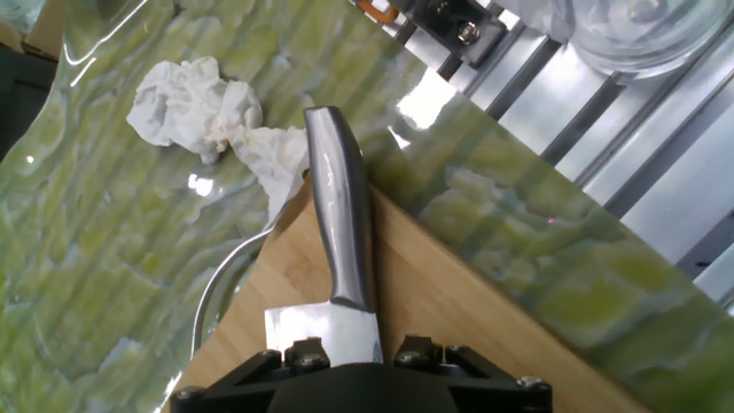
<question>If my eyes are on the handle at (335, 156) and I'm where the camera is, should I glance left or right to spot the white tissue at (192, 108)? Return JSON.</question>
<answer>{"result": "left"}</answer>
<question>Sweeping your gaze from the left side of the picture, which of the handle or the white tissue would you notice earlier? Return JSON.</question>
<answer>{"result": "the white tissue"}</answer>
